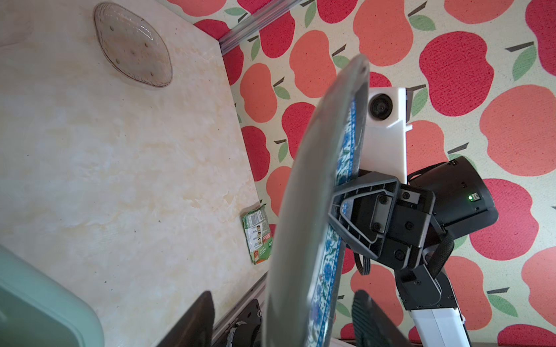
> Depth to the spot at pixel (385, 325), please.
Estimated at 0.070m.
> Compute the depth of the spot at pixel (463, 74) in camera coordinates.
It's 0.517m away.
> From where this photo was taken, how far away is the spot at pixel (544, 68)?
It's 0.454m away.
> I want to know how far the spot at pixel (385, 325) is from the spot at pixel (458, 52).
Approximately 0.678m.
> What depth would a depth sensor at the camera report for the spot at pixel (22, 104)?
It's 0.300m away.
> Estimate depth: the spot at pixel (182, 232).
Around 0.454m.
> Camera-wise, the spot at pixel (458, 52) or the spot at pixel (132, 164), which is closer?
I'd say the spot at pixel (132, 164).
